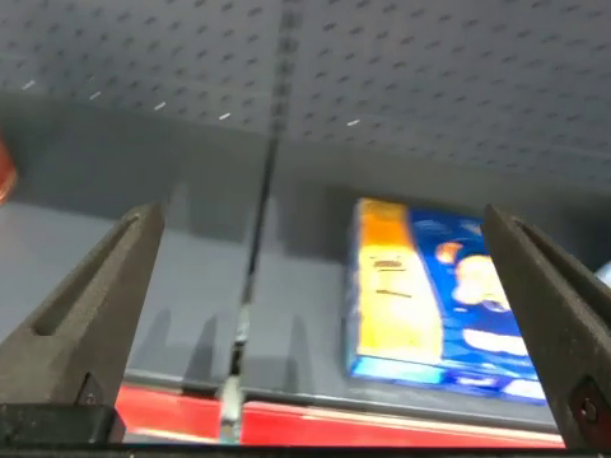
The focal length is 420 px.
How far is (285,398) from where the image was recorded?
30.5 cm

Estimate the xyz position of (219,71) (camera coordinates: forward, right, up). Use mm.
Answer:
(418, -86, 158)

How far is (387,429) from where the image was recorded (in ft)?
0.996

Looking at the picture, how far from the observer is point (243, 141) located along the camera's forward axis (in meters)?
0.458

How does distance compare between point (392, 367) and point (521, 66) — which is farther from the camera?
point (521, 66)

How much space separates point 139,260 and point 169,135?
14.65 inches

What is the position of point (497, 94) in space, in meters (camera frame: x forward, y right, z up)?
(0.422, 0.190, 0.133)

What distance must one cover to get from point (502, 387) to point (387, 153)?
26.8 centimetres

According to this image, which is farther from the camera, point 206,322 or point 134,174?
point 134,174

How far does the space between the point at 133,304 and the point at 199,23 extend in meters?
0.356

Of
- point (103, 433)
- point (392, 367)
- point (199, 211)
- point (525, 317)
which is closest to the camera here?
point (103, 433)

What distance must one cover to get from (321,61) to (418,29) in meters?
0.091

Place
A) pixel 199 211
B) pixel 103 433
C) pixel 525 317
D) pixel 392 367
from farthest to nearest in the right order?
pixel 199 211, pixel 392 367, pixel 525 317, pixel 103 433

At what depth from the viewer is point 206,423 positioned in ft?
0.971

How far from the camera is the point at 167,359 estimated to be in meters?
0.306

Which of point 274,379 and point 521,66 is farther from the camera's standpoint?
point 521,66

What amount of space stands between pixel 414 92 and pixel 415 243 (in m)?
0.174

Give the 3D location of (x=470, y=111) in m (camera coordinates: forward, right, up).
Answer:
(0.438, 0.170, 0.121)

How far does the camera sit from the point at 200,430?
30.0 cm

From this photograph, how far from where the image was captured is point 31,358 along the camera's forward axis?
7.1 cm

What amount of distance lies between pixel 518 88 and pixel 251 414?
0.384m

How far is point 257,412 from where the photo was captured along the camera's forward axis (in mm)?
295

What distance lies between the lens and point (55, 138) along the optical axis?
42.0 cm
